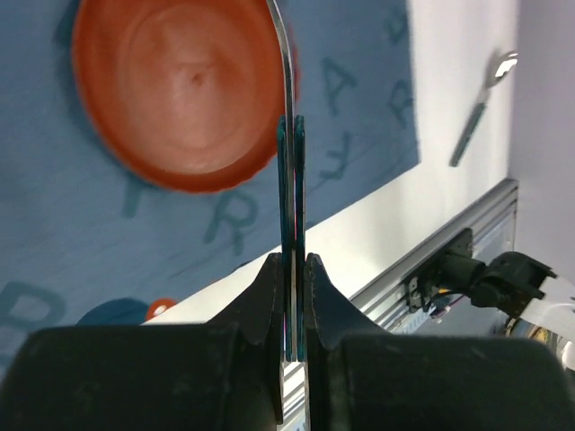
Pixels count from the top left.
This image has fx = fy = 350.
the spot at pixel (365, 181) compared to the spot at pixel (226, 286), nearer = spot at pixel (226, 286)
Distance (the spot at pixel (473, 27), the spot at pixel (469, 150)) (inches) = 7.4
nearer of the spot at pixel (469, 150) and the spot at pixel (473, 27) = spot at pixel (473, 27)
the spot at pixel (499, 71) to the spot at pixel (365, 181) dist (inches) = 13.3
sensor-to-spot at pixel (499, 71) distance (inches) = 22.1
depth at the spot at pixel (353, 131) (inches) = 15.7
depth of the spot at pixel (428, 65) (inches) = 18.2
